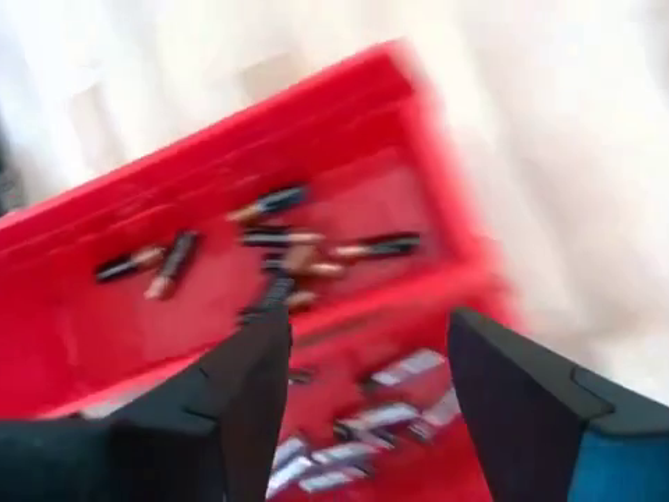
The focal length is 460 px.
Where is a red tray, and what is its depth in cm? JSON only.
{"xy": [21, 342], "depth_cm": 28.2}
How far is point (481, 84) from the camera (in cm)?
27.4
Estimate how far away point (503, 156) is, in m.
0.270
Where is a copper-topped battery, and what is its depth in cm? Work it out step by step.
Pixel: (390, 244)
Edge pixels: (329, 252), (419, 242)
Span in pixels = √((419 - 329)² + (252 - 242)²) = 91 px
True span ≈ 5.5 cm
Depth = focal length · true span / span in pixels = 460 · 5.5 / 91 = 27.8 cm
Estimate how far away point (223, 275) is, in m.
0.296
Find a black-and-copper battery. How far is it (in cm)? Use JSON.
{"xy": [145, 258], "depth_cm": 29.4}
